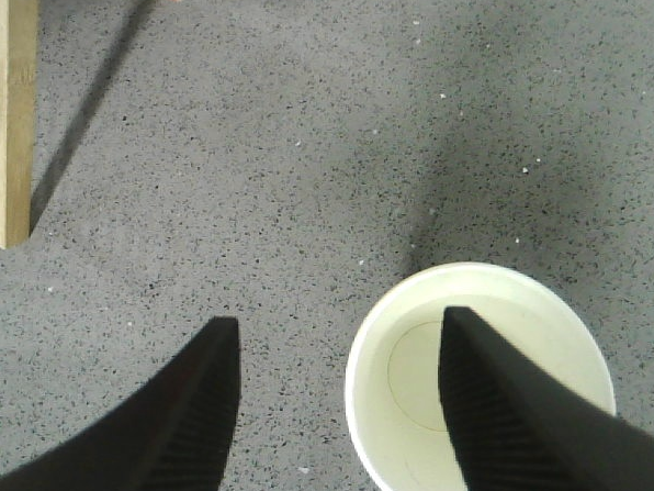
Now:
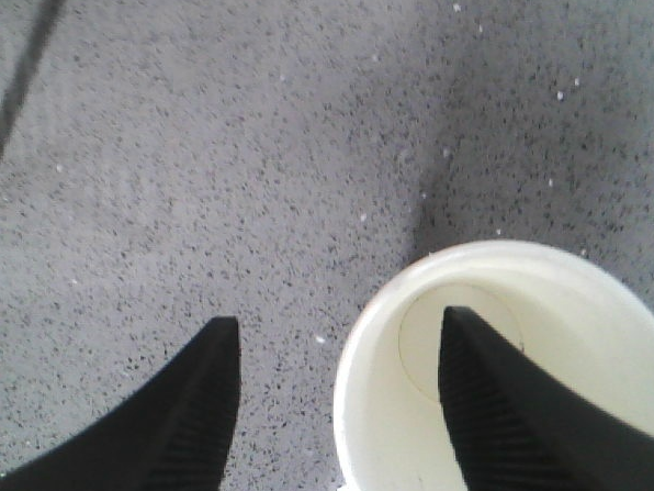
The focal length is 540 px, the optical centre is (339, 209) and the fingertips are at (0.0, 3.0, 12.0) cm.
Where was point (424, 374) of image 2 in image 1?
[409, 401]
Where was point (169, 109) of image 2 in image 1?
[201, 163]
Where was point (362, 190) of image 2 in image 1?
[361, 239]
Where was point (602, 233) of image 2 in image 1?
[560, 284]
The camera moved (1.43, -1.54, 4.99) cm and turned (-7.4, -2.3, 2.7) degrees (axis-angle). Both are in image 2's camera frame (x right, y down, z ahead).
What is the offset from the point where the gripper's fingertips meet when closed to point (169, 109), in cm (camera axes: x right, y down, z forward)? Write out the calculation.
Same point in image 1: (201, 163)
Lens distortion: small
Without the rotation = (201, 163) rotated by (7.4, 2.3, -2.7) degrees = (218, 99)
Parallax in x = 218 - 169 = 49 px
Pixels from centre = 218 - 339 = -121 px
Depth = (focal length * move right - pixels from centre * move ahead) / parallax = (540 * 1.43 - (-121) * 4.99) / 49 = (772.2 - (-603.79)) / 49 = 1375.99 / 49 = 28.1 cm
Right of the camera = (x - centre x) * depth / focal length = (169 - 339) * 28.1 / 540 = -8.8 cm
Down from the camera = (y - centre y) * depth / focal length = (109 - 209) * 28.1 / 540 = -5.2 cm
From the fingertips = (right, down, depth) - fingertips = (-8.8, -5.2, 28.1) - (0.0, 3.0, 12.0) = (-8.8, -8.2, 16.1) cm
Between the fingers? no
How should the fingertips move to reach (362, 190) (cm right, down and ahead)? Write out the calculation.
Same point in image 1: (361, 239)
Lens distortion: small
Without the rotation = (361, 239) rotated by (7.4, 2.3, -2.7) degrees = (383, 168)
Parallax in y = 168 - 190 = -22 px
Pixels from centre = 168 - 209 = -41 px
Depth = (focal length * move down - pixels from centre * move ahead) / parallax = (540 * (-1.54) - (-41) * 4.99) / (-22) = (-831.6 - (-204.59)) / (-22) = -627.01 / (-22) = 28.5 cm
Right of the camera = (x - centre x) * depth / focal length = (362 - 339) * 28.5 / 540 = 1.2 cm
Down from the camera = (y - centre y) * depth / focal length = (190 - 209) * 28.5 / 540 = -1.0 cm
From the fingertips = (right, down, depth) - fingertips = (1.2, -1.0, 28.5) - (0.0, 3.0, 12.0) = (1.2, -4.0, 16.5) cm
Between the fingers? no
